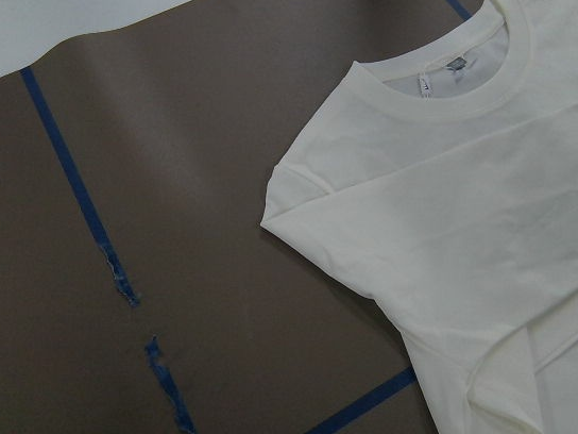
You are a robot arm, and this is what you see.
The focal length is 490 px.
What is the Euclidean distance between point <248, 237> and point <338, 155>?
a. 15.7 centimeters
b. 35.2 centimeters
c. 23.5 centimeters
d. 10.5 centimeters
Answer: d
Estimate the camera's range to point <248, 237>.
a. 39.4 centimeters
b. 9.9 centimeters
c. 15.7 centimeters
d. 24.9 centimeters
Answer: a
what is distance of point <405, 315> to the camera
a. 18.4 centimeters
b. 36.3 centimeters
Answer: b
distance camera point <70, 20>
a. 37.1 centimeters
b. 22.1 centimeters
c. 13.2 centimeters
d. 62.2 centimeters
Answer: d
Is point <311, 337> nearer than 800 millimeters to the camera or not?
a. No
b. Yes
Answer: b
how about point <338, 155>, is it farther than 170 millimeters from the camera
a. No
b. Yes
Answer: b
